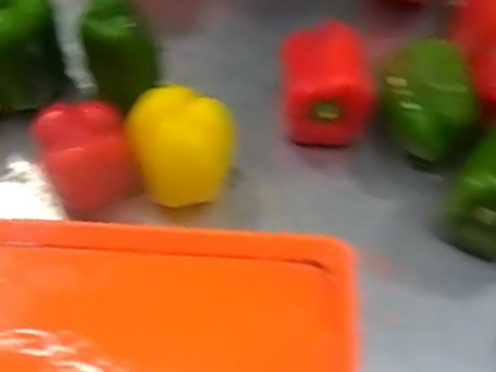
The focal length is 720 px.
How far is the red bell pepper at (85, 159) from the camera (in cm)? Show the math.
Opposite edges: (59, 102), (94, 216)
Actual size ≈ 10.4 cm
Size in the image = √((94 − 59)² + (216 − 102)²) = 119 px
Distance = focal length × actual size ÷ size in the image = 720 × 10.4 ÷ 119 = 62.9 cm
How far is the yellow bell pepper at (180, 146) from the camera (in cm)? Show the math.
Opposite edges: (180, 85), (180, 208)
Actual size ≈ 10.9 cm
Size in the image = 208 − 85 = 123 px
Distance = focal length × actual size ÷ size in the image = 720 × 10.9 ÷ 123 = 63.8 cm
